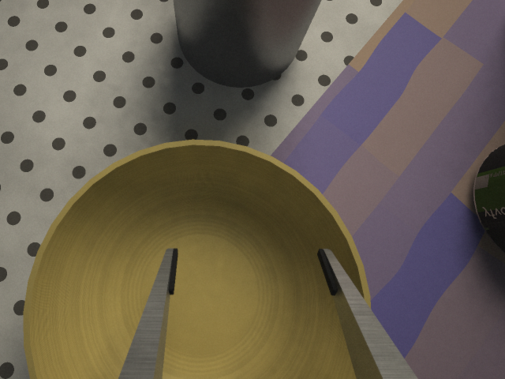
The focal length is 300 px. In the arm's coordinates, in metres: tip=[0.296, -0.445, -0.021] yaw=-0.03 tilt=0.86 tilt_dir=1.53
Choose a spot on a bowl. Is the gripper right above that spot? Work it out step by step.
Bowl: pixel (224, 272)
Going straight down, the gripper lands at: (238, 250)
Gap right in the image ≈ -0.009 m
Gap up in the image ≈ -0.012 m
Image right, in the arm's axes = (cos(yaw), sin(yaw)) = (cos(-0.03), sin(-0.03)) = (1.000, -0.030)
Image up, in the arm's axes = (-sin(yaw), cos(yaw)) = (0.030, 1.000)
Move = gap right × image right + gap up × image up = -0.009 × (1.000, -0.030) + (-0.012) × (0.030, 1.000) = (-0.009, -0.012) m
Goal = tip + move = (0.296, -0.445) + (-0.009, -0.012) = (0.287, -0.457) m
Distance to move = √((-0.009)² + (-0.012)²) = 0.015 m
Lined up (within 0.02 m)? 0.015 < 0.02, so yes
